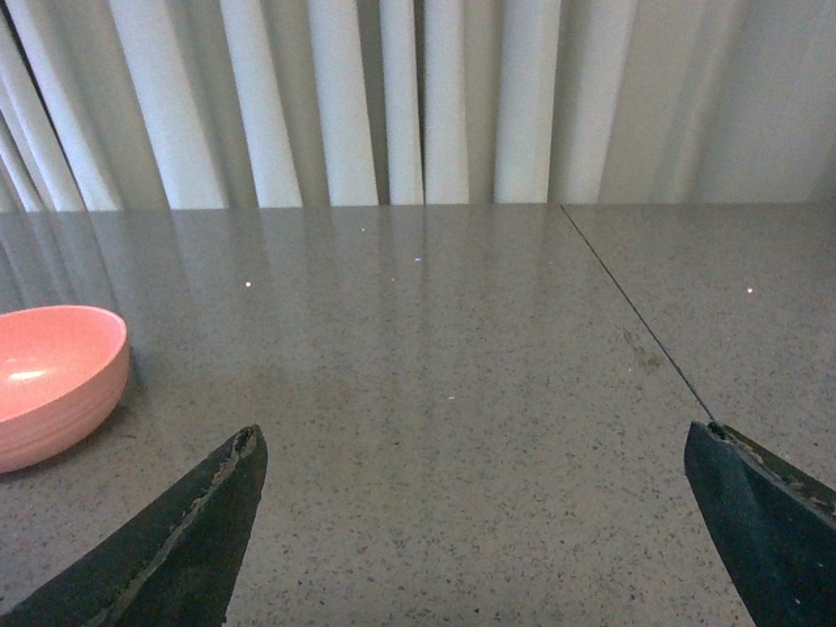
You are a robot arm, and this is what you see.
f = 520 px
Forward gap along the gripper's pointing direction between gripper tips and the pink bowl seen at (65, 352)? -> About 234 millimeters.
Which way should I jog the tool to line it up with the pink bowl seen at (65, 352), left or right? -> Left.
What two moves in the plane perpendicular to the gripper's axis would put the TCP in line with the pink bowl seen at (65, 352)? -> 264 millimeters left / 137 millimeters down.
